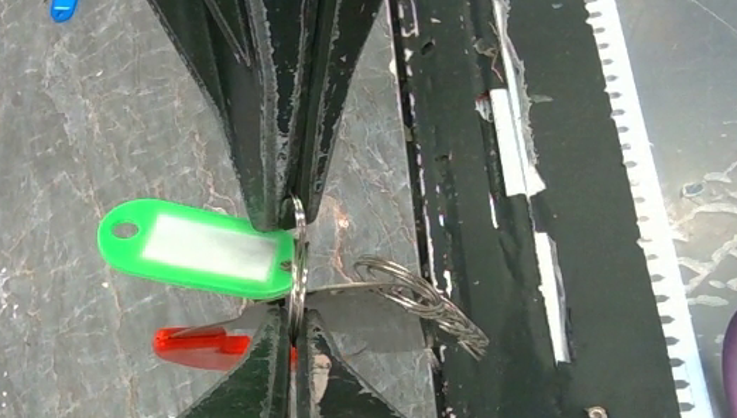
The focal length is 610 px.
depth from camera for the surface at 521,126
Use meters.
It's 0.376 meters away.
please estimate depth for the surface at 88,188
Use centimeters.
About 42.4 centimeters.
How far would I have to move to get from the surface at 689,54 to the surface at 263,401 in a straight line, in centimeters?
They're about 36.2 centimeters apart.
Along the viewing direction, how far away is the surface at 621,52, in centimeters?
Approximately 37.9 centimeters.
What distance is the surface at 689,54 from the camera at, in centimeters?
About 37.0 centimeters.
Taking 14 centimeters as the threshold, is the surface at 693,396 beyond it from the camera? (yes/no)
Yes
